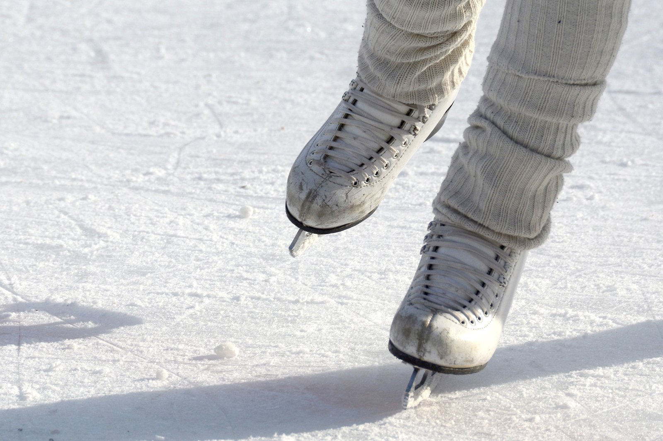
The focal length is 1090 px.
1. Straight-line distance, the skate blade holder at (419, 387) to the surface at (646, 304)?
33.3 centimetres.
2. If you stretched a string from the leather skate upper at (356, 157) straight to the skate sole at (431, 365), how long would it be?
25.4 centimetres.
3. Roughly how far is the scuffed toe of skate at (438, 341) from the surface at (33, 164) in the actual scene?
83.8 centimetres.
